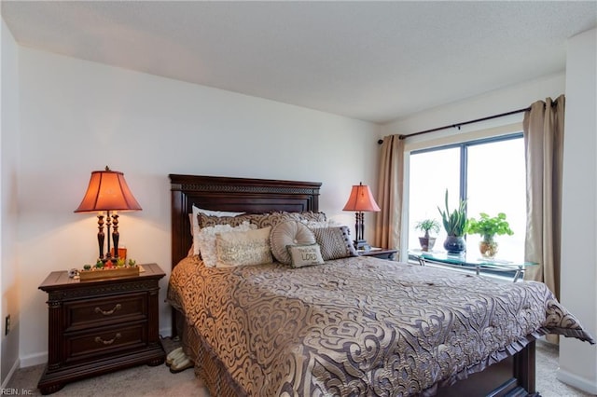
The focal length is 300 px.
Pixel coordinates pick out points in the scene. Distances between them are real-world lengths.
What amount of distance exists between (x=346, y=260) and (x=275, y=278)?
2.90ft

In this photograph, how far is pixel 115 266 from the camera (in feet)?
7.52

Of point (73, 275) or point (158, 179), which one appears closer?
point (73, 275)

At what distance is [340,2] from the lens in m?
1.81

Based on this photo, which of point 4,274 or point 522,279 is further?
point 522,279

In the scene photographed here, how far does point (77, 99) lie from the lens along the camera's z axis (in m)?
2.51

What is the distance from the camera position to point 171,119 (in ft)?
9.48

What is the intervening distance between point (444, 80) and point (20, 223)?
3826mm

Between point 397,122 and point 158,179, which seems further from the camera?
point 397,122

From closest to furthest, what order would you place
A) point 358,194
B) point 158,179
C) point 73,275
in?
point 73,275 < point 158,179 < point 358,194

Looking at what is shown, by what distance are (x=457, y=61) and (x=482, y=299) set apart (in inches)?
77.8

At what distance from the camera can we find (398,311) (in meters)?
1.37

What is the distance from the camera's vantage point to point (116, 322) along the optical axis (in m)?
2.21

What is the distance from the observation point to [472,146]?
358 cm

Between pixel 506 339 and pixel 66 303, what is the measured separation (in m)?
2.73

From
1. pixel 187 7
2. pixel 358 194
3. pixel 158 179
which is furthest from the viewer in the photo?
pixel 358 194

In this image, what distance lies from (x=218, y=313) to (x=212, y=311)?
10 cm

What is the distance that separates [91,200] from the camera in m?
2.19

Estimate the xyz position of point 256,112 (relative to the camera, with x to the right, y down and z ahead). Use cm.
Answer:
(-47, -96, 337)

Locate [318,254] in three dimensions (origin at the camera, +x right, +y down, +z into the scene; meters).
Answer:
(0.17, 0.47, 2.50)

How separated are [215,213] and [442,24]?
2316 millimetres

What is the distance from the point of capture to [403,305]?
145 cm

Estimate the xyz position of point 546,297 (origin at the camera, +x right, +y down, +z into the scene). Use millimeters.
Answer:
(1574, 631, 1922)
